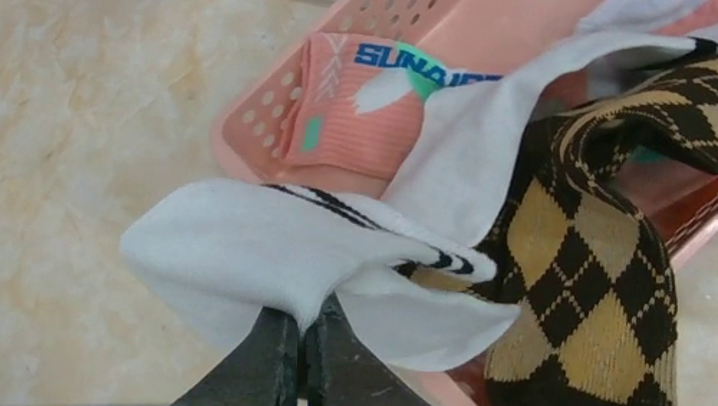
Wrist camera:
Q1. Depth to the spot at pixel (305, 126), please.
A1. ~13.9 in

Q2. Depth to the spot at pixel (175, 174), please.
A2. ~16.5 in

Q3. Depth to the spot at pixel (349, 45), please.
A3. ~13.5 in

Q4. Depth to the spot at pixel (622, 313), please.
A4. ~10.2 in

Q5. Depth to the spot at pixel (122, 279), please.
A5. ~15.9 in

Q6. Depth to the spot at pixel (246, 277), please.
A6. ~5.2 in

